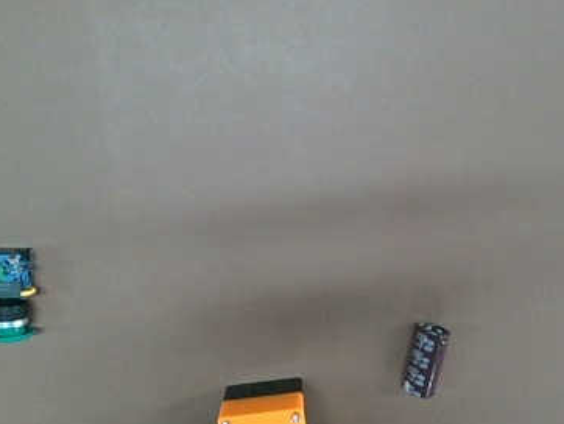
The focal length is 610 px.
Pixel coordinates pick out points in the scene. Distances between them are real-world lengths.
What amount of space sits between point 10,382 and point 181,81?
0.316 m

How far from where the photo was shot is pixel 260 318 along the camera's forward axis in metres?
0.542

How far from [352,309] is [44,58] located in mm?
337

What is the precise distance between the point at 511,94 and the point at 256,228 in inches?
9.70

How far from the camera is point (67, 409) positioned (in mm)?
560

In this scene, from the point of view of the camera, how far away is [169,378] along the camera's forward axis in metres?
0.553

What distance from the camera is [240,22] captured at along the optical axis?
19.72 inches

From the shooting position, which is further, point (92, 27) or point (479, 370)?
point (479, 370)

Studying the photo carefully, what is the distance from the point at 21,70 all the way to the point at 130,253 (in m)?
0.175

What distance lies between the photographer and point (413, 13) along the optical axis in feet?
1.631

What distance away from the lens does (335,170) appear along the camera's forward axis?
51.9cm

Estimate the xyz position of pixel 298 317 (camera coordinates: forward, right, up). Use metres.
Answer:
(0.541, 0.015, -0.095)

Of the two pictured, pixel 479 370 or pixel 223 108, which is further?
pixel 479 370

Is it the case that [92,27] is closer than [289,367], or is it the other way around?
[92,27]

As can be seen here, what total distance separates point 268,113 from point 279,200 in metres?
0.075

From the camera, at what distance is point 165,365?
1.806ft

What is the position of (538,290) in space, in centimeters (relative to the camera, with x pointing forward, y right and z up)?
(53.3, 23.3, -7.2)

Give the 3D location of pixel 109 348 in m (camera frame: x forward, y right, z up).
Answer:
(0.549, -0.156, -0.124)

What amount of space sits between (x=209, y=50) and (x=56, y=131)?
14.6 cm

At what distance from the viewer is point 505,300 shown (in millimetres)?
535

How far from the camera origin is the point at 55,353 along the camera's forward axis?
0.550 meters
